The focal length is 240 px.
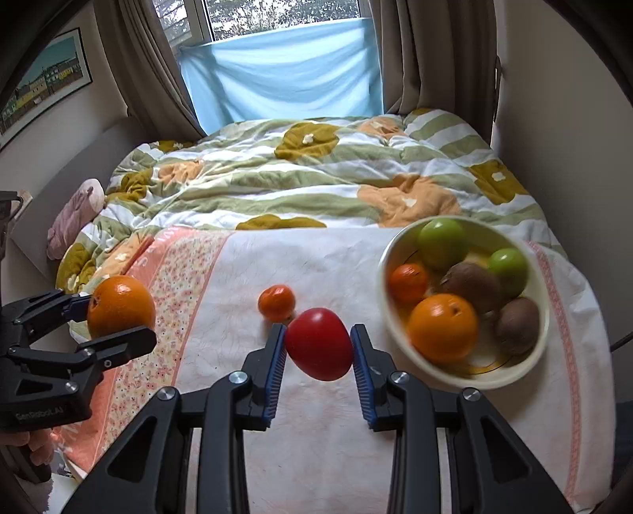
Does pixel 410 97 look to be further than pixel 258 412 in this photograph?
Yes

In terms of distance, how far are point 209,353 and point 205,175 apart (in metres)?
0.828

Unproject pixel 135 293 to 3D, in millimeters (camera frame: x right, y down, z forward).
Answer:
(-113, 14, 120)

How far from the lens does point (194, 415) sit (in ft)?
0.203

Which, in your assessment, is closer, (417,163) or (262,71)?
(417,163)

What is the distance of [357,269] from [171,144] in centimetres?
144.5

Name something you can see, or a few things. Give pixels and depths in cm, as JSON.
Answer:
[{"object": "green flowered quilt", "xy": [297, 174], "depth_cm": 71.6}, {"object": "cream fruit bowl", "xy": [487, 377], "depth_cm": 15.6}, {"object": "red tomato", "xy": [319, 344], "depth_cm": 10.3}]

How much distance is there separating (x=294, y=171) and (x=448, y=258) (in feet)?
2.038

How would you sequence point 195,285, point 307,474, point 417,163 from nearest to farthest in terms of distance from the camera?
1. point 307,474
2. point 195,285
3. point 417,163

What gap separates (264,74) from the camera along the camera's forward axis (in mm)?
1026

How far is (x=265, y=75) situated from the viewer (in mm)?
1030

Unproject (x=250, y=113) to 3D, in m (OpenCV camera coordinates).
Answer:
(-0.406, -0.954, 1.211)

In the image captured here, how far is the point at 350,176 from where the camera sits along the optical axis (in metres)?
0.686

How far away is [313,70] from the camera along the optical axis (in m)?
1.001

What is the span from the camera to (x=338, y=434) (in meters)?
0.169

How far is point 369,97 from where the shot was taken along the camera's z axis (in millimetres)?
1083

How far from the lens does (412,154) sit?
668mm

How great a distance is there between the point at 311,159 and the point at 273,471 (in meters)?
0.809
